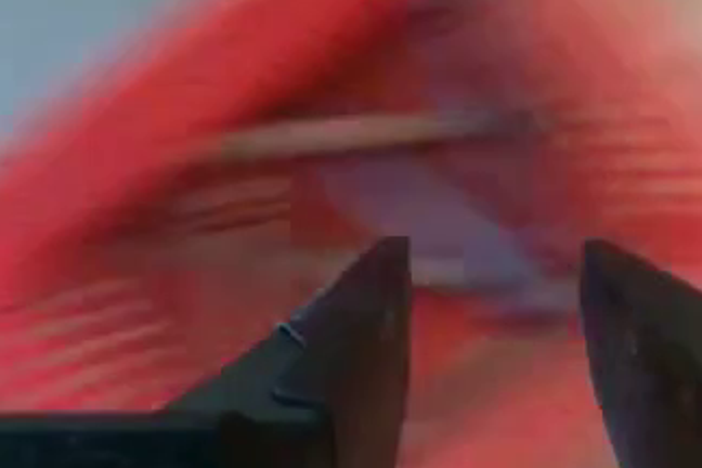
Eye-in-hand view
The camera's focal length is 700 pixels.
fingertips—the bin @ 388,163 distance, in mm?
My estimate: 86 mm.
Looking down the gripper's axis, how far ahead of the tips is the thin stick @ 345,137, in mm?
Roughly 84 mm.
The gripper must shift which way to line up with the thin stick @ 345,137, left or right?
Left, I think.
